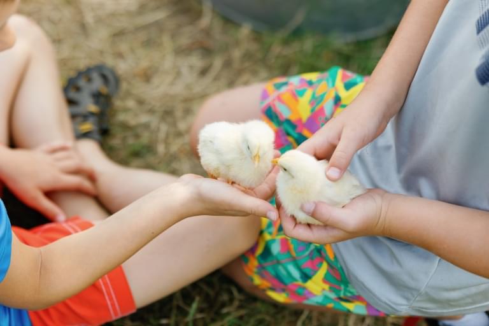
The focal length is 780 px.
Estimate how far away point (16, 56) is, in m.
1.060
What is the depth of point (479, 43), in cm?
77.4
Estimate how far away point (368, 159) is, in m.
0.893
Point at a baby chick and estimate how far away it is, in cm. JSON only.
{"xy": [311, 184], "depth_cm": 79.3}
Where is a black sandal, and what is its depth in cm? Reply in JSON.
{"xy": [91, 100], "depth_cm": 117.6}
